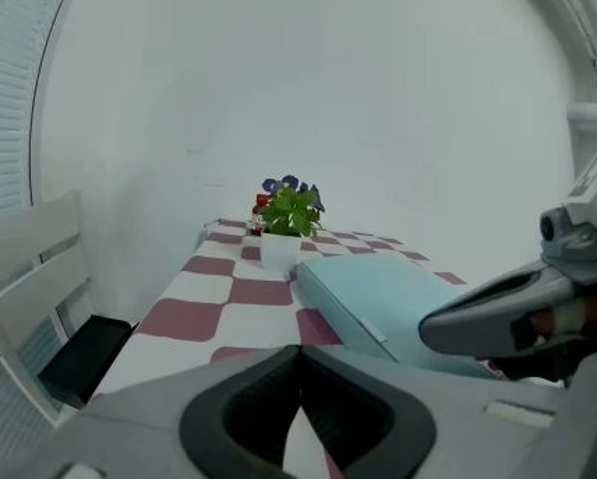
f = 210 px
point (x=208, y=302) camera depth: 243 millimeters.
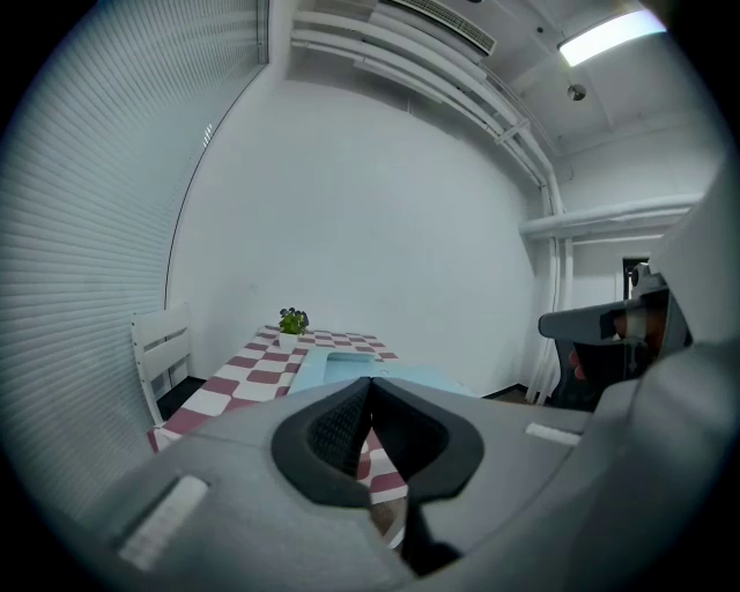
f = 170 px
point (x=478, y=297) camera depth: 1354 millimeters.
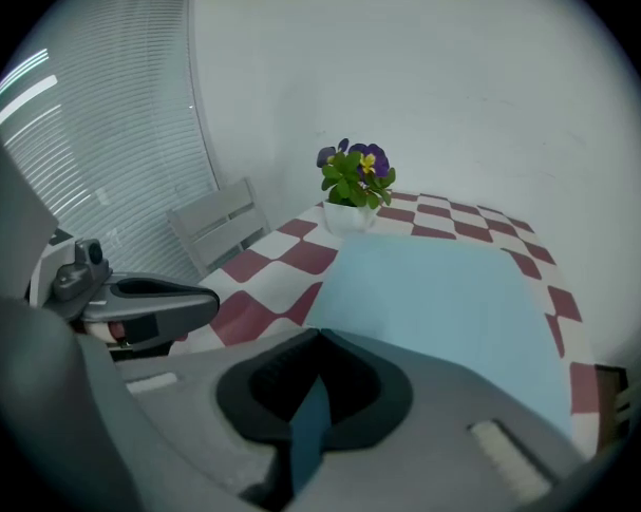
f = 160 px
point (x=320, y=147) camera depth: 543 millimeters.
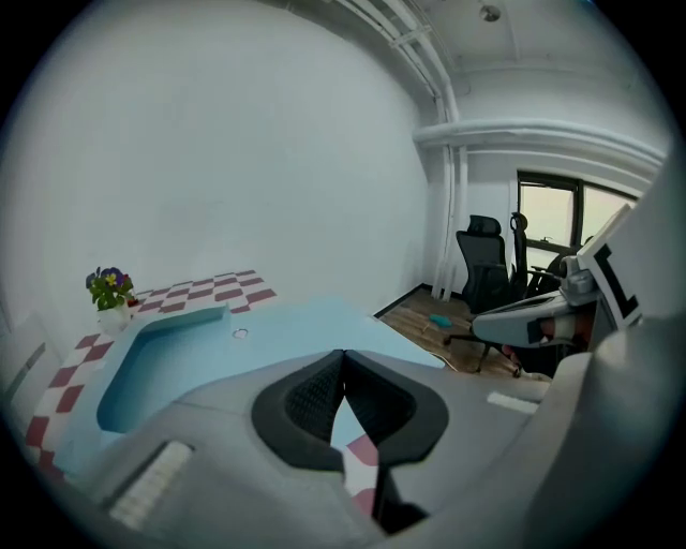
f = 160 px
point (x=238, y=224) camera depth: 625 millimeters.
